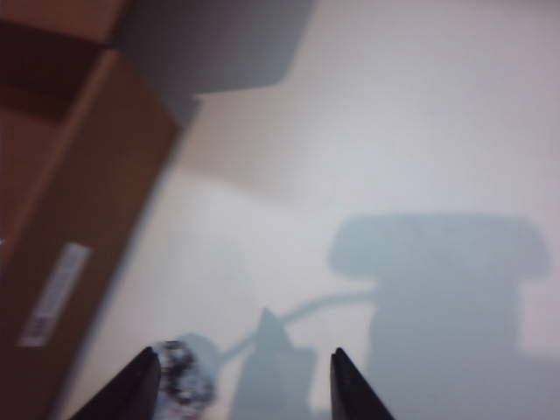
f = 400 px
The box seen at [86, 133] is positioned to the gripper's left.
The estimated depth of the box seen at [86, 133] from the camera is 15.5 centimetres.
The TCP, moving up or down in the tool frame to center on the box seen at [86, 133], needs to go 2.6 centimetres up.
